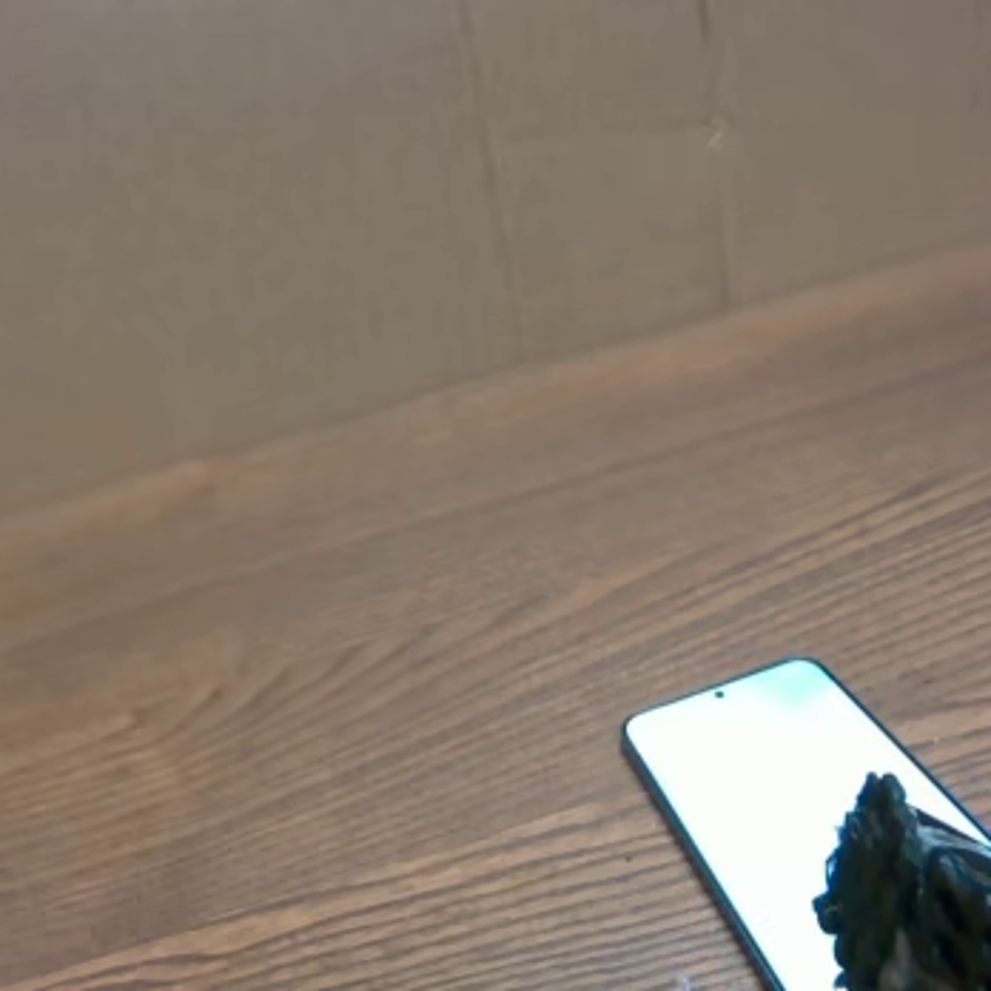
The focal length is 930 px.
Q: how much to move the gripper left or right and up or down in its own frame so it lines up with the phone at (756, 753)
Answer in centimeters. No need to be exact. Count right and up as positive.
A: +11, -13
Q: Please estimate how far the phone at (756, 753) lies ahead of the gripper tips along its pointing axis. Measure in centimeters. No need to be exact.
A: 16
